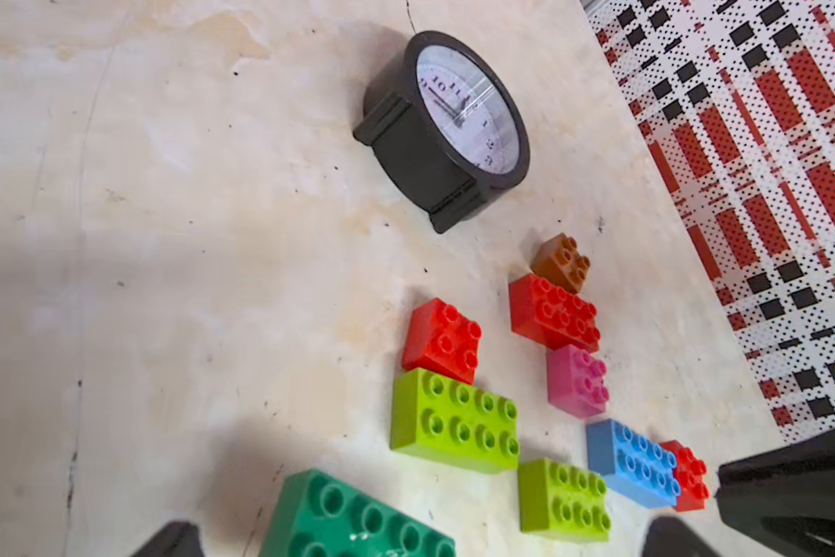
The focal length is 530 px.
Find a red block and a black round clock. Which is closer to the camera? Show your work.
Red block: pixel (440, 349), depth ≈ 24.9 cm
Black round clock: pixel (430, 153), depth ≈ 28.9 cm
Comparison: 24.9 < 28.9
Closer to the camera: red block
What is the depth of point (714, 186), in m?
0.654
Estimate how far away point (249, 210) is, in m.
0.237
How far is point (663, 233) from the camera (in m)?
0.551
